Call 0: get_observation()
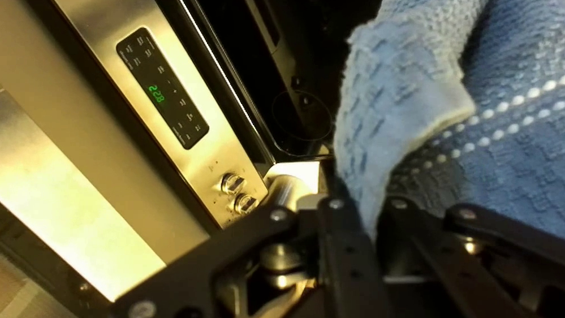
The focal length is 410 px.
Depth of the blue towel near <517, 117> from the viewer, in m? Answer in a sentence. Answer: The camera is 0.143 metres from the blue towel near <517, 117>.
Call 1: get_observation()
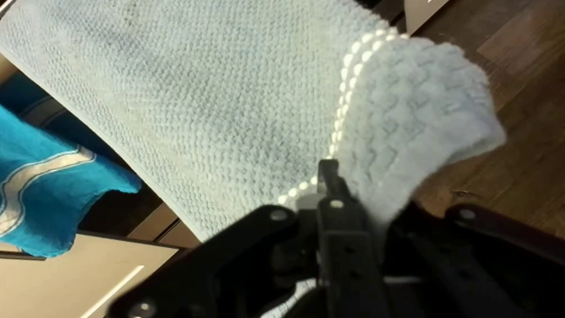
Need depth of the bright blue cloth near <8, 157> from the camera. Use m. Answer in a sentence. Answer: That's 0.453 metres.
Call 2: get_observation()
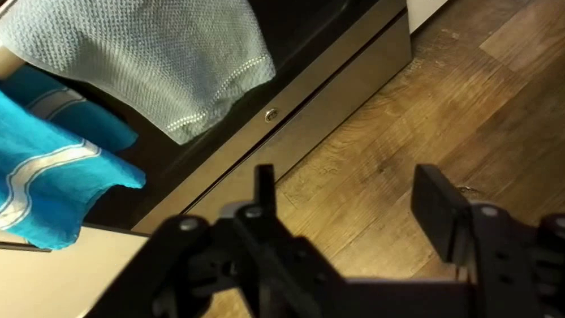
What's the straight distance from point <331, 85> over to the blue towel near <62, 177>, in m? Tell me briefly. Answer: Roughly 0.582 metres.
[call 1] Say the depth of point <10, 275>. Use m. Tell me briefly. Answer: 0.669 metres from the camera.
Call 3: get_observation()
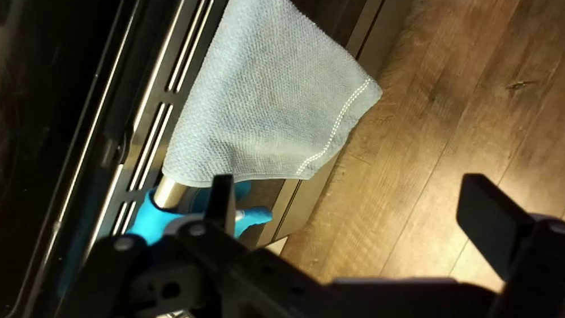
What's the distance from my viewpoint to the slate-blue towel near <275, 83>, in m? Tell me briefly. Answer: Approximately 0.444 metres.
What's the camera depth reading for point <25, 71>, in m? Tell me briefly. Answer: Roughly 0.423 metres.
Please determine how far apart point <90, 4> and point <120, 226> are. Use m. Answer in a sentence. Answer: I get 0.238 metres.
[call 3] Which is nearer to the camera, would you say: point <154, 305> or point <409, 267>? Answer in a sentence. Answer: Point <154, 305> is closer to the camera.
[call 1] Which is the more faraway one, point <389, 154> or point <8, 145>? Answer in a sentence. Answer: I think point <8, 145>.
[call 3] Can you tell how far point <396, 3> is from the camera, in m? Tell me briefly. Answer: About 1.014 metres.
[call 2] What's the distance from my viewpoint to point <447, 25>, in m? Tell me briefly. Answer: Around 1.118 metres.
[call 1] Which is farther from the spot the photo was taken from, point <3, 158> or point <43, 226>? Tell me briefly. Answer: Point <43, 226>, I'd say.
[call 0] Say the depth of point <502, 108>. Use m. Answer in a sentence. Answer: Point <502, 108> sits about 0.143 metres away.
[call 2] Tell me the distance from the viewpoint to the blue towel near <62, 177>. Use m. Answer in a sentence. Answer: That's 0.552 metres.
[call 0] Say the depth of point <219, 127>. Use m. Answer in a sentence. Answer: I'd estimate 0.891 metres.
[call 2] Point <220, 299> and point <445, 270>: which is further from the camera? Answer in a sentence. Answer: Point <220, 299> lies farther out.
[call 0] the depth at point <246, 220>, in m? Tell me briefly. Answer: 0.120 metres.
